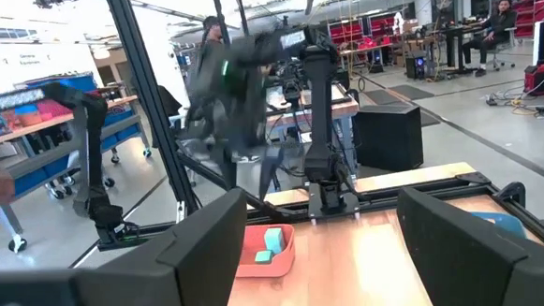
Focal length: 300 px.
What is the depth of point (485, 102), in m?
4.137
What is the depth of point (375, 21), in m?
5.323
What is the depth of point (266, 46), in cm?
49.6
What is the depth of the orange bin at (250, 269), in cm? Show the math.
Physical size ≈ 10.8 cm
Opposite edges: (265, 225), (265, 277)
Apparent size = 277 - 225 = 52 px
Distance from the camera = focal length · physical size / apparent size = 300 · 10.8 / 52 = 62.3 cm
